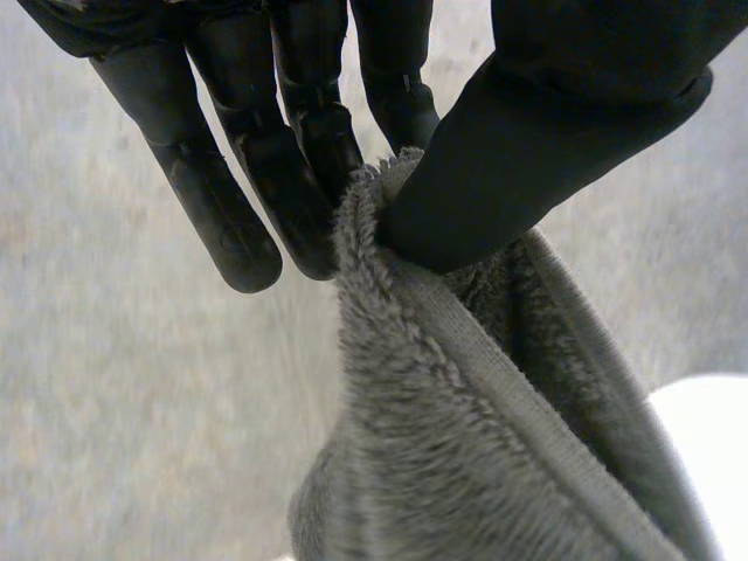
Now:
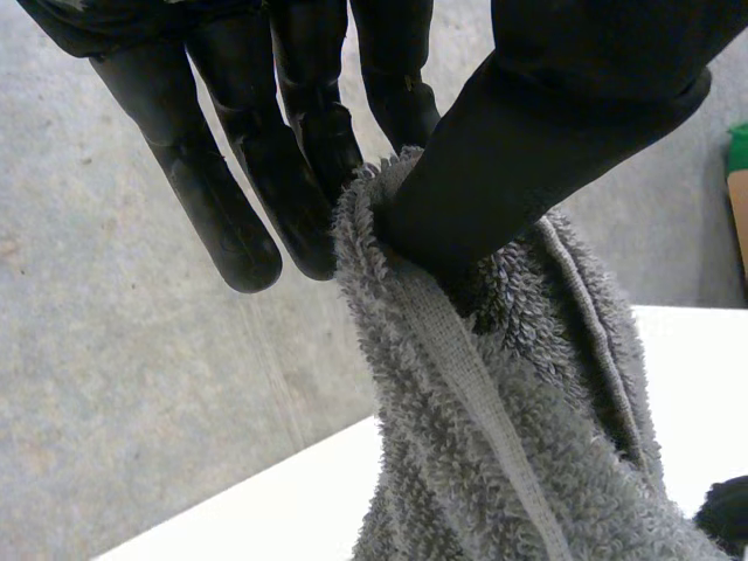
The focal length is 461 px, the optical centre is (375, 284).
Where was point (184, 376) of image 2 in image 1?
[201, 415]
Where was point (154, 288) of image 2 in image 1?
[180, 298]
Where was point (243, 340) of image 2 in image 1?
[280, 376]
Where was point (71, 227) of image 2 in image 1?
[92, 214]
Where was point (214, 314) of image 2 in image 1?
[248, 339]
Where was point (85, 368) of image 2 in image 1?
[79, 391]
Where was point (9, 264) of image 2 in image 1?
[11, 249]
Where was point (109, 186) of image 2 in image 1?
[144, 172]
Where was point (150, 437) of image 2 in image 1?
[146, 493]
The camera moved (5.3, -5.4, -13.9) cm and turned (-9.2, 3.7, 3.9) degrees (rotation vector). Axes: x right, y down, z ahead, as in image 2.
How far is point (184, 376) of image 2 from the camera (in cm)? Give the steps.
Same point in image 1: (201, 415)
Lens distortion: small
With the camera's turn undone = (201, 415) rotated by (9.2, -3.7, -3.9) degrees = (180, 352)
Disparity in y = 352 - 376 = -24 px
Pixels from centre = 352 - 284 = 68 px
Depth = (focal length · move down - pixels from centre · move ahead) / disparity = (461 · (-5.4) - 68 · (-13.9)) / (-24) = (-2489.4 - (-945.2)) / (-24) = -1544.2 / (-24) = 64.3 cm
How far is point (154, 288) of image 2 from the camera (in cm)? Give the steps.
Same point in image 1: (180, 298)
Lens distortion: small
With the camera's turn undone = (180, 298) rotated by (9.2, -3.7, -3.9) degrees = (141, 238)
Disparity in y = 238 - 288 = -50 px
Pixels from centre = 238 - 284 = -46 px
Depth = (focal length · move down - pixels from centre · move ahead) / disparity = (461 · (-5.4) - (-46) · (-13.9)) / (-50) = (-2489.4 - 639.4) / (-50) = -3128.8 / (-50) = 62.6 cm
